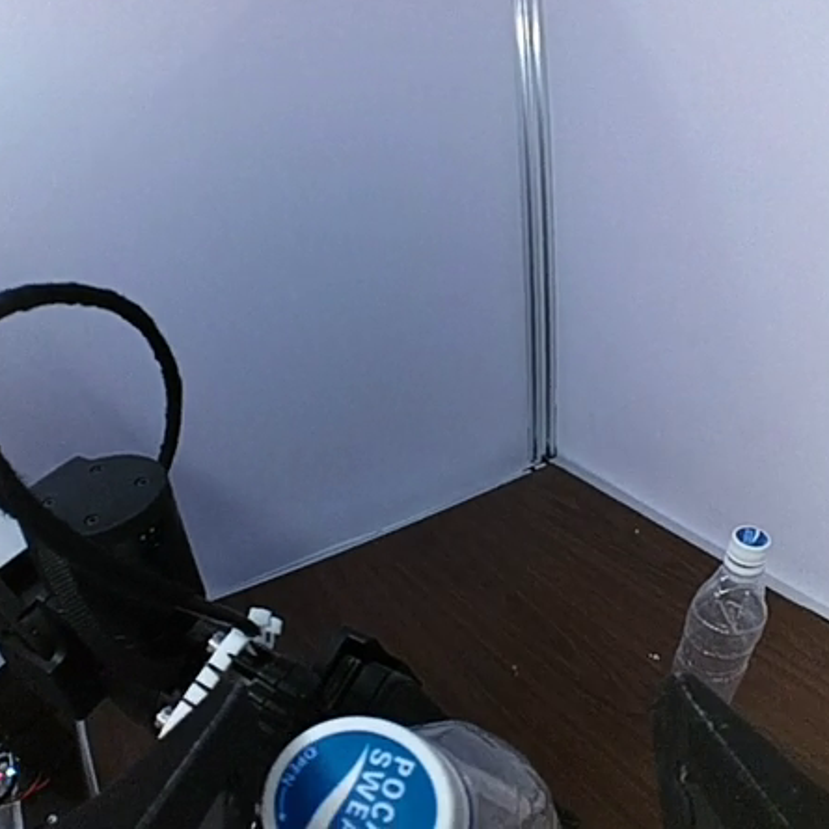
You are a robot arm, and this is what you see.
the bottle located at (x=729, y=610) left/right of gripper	right
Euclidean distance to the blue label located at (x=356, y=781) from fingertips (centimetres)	2.0
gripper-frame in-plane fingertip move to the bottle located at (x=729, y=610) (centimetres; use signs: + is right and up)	[20.0, -22.6]
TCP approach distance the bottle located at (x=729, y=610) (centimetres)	24.0
